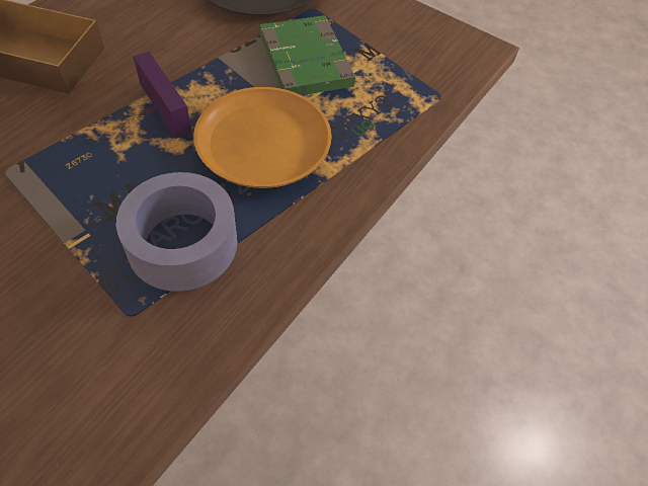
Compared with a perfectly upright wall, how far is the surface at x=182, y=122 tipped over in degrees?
0
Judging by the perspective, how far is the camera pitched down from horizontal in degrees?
56
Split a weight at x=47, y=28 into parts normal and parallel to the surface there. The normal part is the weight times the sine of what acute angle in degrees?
1
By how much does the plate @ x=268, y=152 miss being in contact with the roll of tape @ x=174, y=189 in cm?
2.7
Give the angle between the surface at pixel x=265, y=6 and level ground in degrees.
4
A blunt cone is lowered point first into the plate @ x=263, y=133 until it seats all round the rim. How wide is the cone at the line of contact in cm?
15.0
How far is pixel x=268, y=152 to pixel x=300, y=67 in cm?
14.0
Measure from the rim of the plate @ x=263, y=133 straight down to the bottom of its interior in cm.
1.4
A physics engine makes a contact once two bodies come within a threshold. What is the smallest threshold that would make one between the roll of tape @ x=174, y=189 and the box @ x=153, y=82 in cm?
9.4
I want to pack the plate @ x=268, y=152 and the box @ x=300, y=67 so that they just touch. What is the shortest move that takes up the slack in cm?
0.5
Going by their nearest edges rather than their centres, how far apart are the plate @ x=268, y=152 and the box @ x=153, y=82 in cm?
0.8
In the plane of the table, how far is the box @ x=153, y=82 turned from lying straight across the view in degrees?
58
